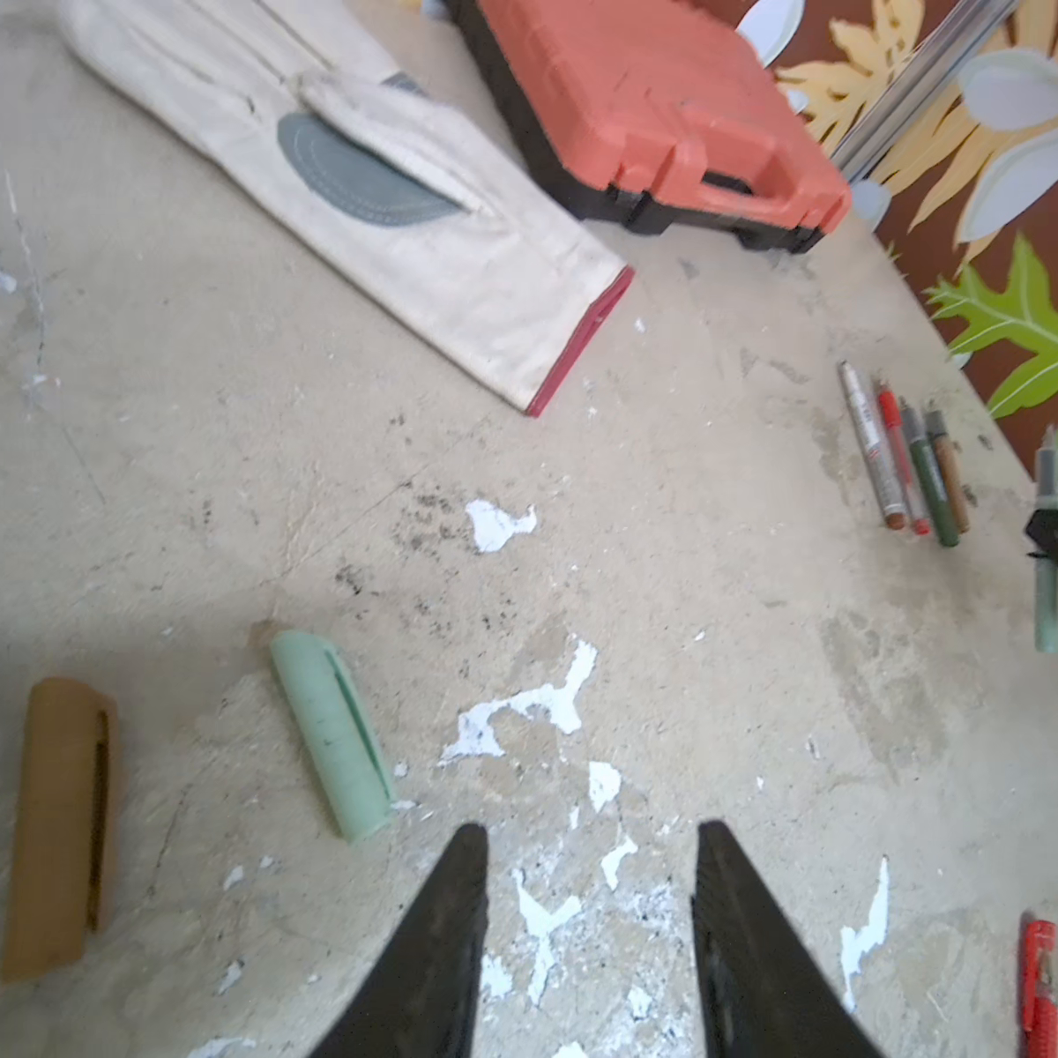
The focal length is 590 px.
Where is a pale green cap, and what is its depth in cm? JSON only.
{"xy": [332, 733], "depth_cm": 16.2}
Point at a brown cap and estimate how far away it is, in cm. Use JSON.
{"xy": [61, 825], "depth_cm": 13.0}
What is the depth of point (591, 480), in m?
0.267
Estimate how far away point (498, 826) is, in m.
0.185
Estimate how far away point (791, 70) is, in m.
0.568
